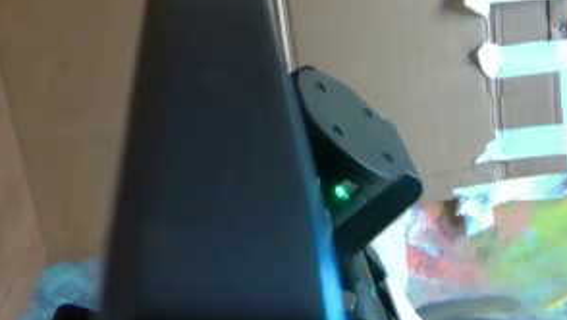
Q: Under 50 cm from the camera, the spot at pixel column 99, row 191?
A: no
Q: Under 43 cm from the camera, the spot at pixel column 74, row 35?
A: no
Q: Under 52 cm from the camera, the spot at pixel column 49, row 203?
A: no
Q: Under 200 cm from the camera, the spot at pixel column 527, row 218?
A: yes
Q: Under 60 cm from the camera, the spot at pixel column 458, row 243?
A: no
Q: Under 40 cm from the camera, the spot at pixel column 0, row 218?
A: no
